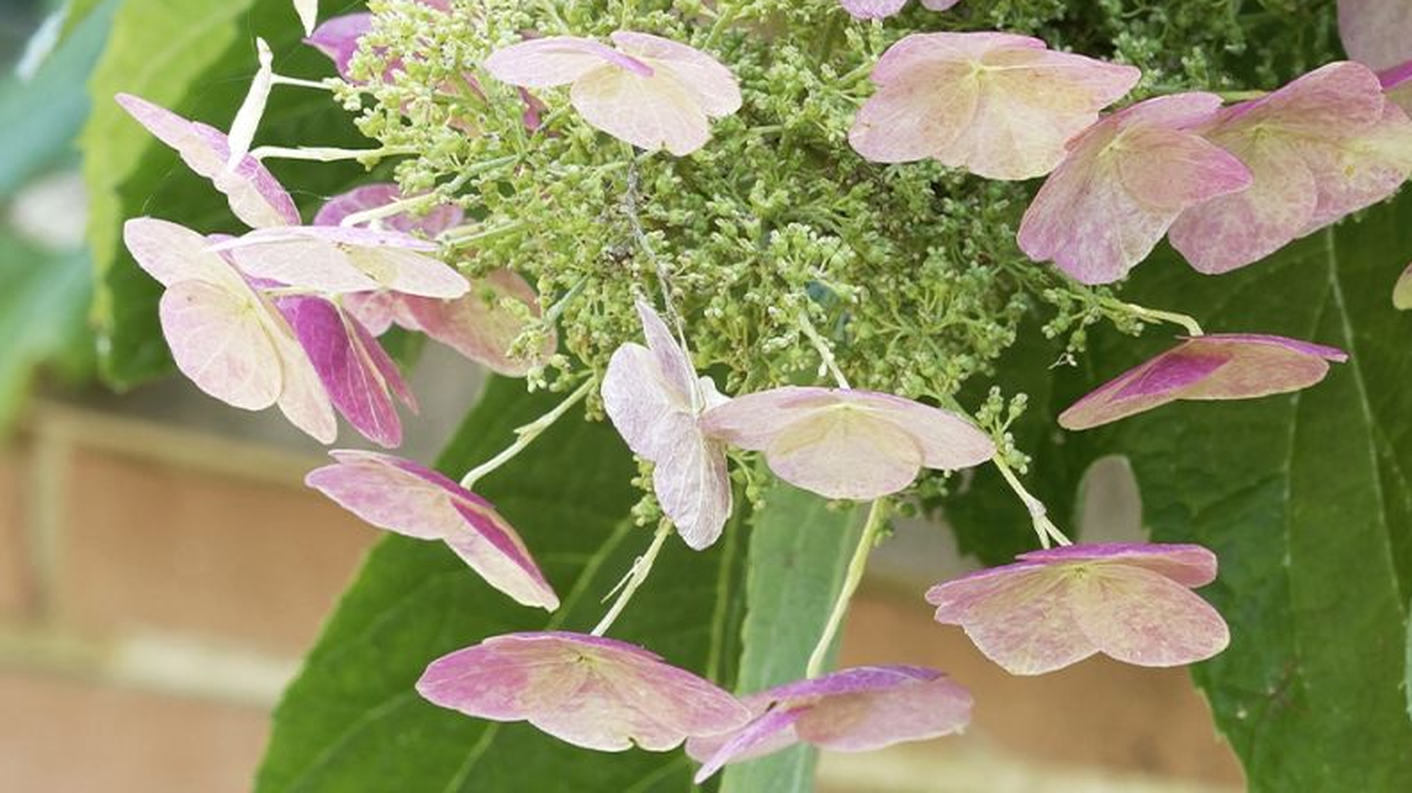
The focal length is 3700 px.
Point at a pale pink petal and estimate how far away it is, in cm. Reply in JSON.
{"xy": [580, 692], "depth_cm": 37.8}
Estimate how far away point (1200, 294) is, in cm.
45.8
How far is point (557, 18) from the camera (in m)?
0.371
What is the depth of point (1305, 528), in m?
0.456
